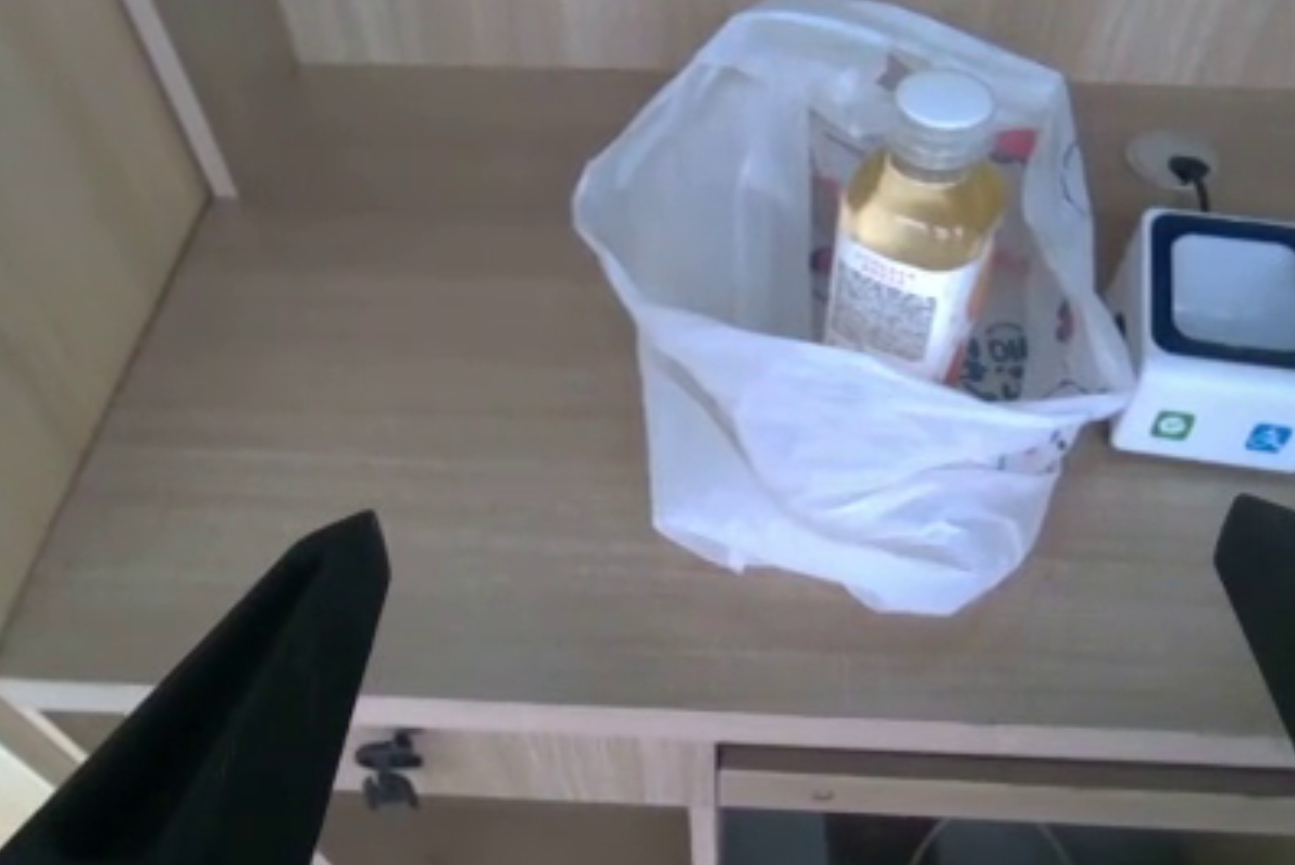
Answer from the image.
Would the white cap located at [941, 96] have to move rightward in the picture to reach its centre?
no
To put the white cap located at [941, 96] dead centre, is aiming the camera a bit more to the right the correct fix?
yes
